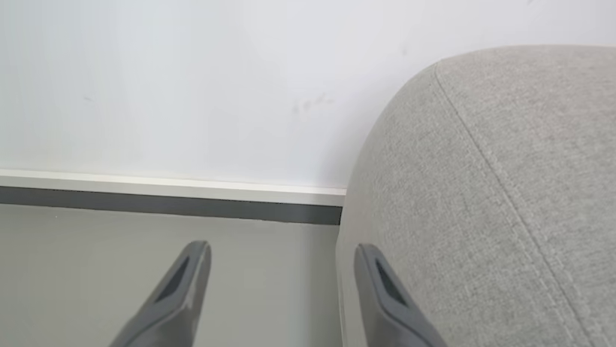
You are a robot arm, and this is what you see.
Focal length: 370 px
1. Which has the larger distance to the camera, the spot at (584,31) or the seat @ (573,229)?
the spot at (584,31)
